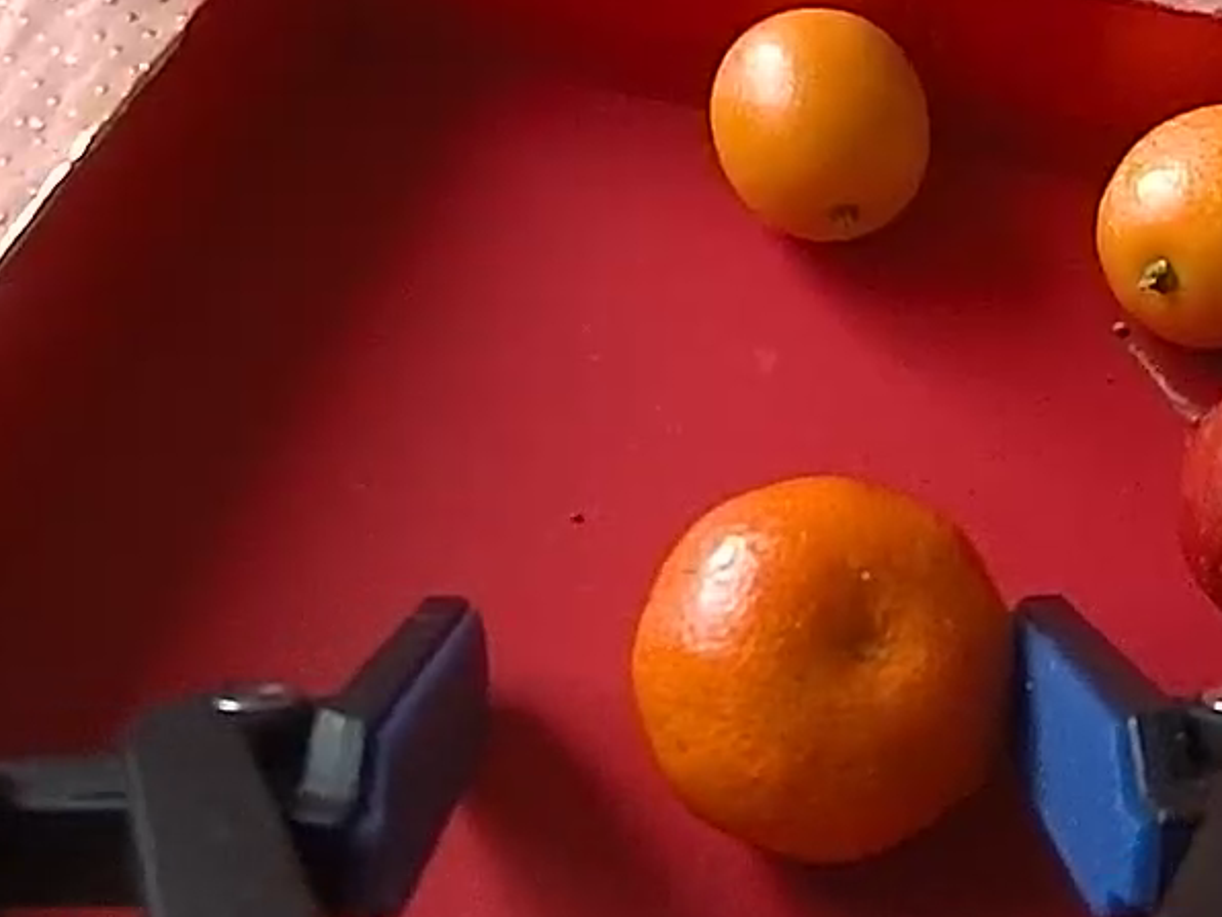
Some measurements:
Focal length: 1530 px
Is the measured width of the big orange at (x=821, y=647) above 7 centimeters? No
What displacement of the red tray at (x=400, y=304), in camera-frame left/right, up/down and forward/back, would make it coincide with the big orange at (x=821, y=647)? 5.4 centimeters to the right; 3.1 centimeters down; 6.7 centimeters back
